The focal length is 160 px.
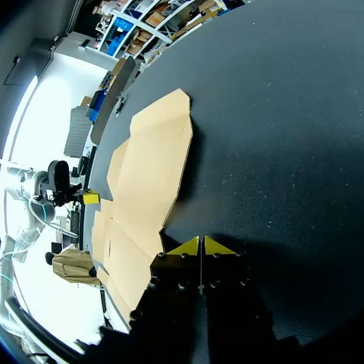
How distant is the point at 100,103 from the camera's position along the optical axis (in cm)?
180.8

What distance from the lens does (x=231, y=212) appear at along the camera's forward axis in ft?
0.358

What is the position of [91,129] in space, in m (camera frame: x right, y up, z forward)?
(-1.581, 0.884, 2.322)

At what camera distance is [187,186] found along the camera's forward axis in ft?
0.496

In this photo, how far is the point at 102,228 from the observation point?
0.351 metres

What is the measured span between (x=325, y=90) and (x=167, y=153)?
175 mm

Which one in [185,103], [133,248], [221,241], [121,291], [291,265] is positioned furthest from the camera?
[121,291]

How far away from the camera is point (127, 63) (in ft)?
5.554

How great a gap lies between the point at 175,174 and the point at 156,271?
98 millimetres

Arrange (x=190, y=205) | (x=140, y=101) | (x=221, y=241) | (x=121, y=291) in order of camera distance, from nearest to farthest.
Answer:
1. (x=221, y=241)
2. (x=190, y=205)
3. (x=121, y=291)
4. (x=140, y=101)

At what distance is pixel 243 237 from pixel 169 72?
12.66 inches

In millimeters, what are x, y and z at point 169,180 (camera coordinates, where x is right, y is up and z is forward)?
(-13, 1, 166)

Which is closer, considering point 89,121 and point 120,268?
point 120,268

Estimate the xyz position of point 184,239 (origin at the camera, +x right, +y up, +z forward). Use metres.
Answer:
(0.001, -0.053, 0.140)

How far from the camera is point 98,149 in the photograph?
0.706m

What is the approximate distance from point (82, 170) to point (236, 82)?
1.474m

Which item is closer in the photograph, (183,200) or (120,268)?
(183,200)

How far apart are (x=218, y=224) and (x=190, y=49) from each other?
1.044 ft

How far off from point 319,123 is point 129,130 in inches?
14.33

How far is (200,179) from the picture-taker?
0.140m

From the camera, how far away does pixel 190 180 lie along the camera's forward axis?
5.90 inches

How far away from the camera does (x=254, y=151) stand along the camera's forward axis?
10.4 centimetres

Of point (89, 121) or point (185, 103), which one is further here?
point (89, 121)
